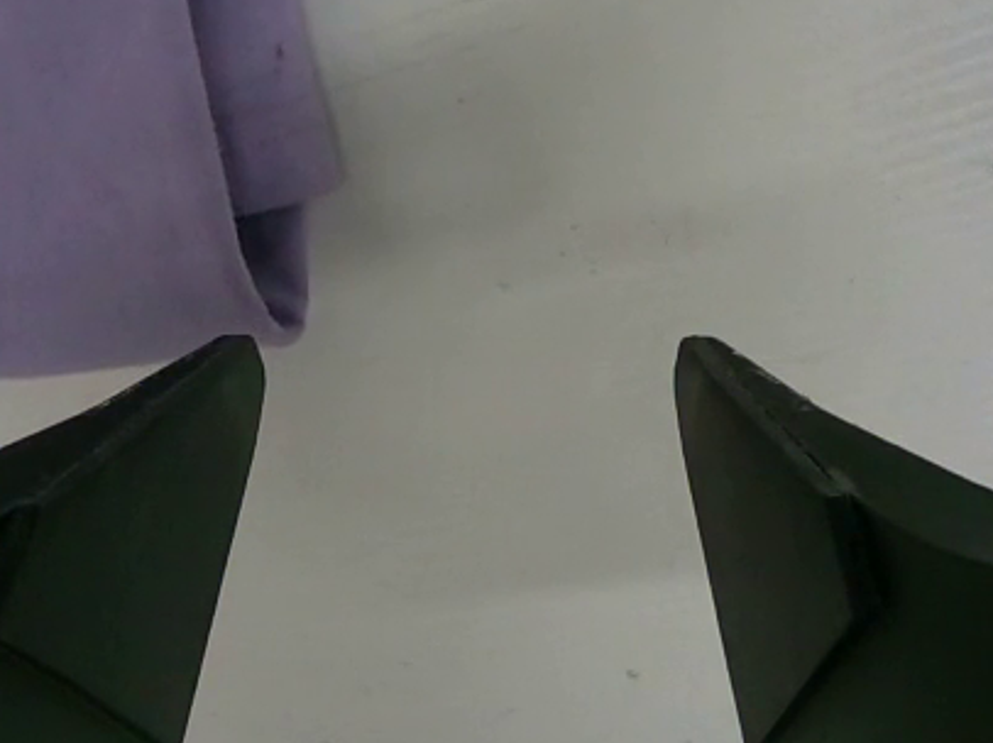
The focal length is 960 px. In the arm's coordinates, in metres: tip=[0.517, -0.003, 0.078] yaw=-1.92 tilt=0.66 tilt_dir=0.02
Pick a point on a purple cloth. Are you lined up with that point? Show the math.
Purple cloth: at (30, 140)
Going straight down, the gripper lands at: (547, 255)
Error right in the picture ≈ -0.098 m
Error up in the picture ≈ 0.027 m
Picture right, in the arm's axes = (cos(yaw), sin(yaw)) = (cos(-1.92), sin(-1.92)) = (-0.342, -0.940)
Picture up, in the arm's axes = (-sin(yaw), cos(yaw)) = (0.940, -0.342)
Move = error right × picture right + error up × picture up = -0.098 × (-0.342, -0.940) + 0.027 × (0.940, -0.342) = (0.059, 0.083) m
New position = tip + move = (0.517, -0.003) + (0.059, 0.083) = (0.576, 0.080) m
Distance to move = √(0.059² + 0.083²) = 0.102 m
Lined up (within 0.02 m)? 0.102 ≥ 0.02, so no
